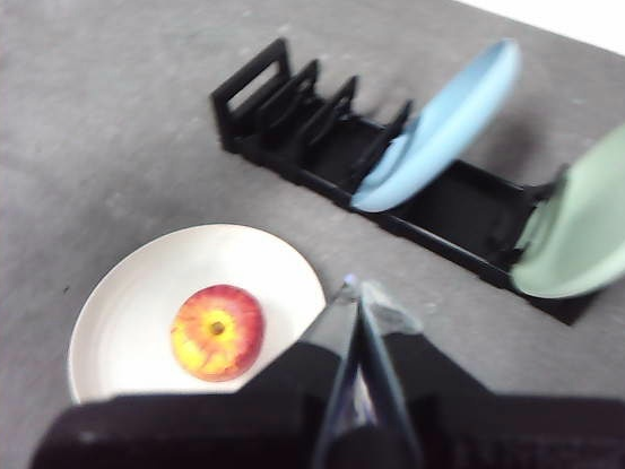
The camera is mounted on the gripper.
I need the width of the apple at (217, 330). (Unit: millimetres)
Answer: 66 mm
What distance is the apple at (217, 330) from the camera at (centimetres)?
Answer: 37.7 cm
